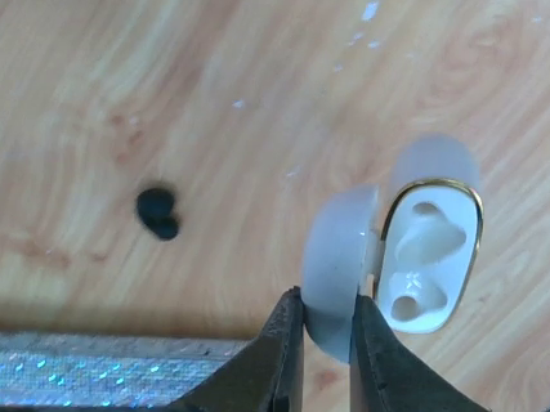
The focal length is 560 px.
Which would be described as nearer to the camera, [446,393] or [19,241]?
[446,393]

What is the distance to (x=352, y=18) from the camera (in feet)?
0.769

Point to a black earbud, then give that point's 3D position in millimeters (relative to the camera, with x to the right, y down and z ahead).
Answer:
(157, 213), at (-56, 4, 278)

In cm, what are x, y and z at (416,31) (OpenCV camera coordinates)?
(6.0, -7.3, 23.2)

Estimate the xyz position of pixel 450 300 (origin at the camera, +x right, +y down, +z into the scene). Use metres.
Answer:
(0.046, 0.025, 0.140)

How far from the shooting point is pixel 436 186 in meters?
0.120

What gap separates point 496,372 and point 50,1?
286mm

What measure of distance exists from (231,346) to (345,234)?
0.623ft

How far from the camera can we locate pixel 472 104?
0.785 ft

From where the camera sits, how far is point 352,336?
12.5 cm

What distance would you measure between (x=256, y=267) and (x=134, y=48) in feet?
0.390

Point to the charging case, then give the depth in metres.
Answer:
(430, 255), 0.132 metres

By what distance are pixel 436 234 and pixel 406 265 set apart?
1.3 cm

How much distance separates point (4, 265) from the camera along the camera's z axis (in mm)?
317

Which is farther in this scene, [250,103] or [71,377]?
[71,377]

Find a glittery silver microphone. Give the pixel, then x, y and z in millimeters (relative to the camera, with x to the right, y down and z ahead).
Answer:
(36, 367), at (-121, 83, 295)

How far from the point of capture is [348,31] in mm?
237

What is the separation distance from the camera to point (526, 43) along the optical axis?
0.225m

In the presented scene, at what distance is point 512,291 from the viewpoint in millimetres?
272

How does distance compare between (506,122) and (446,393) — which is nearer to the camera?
(446,393)
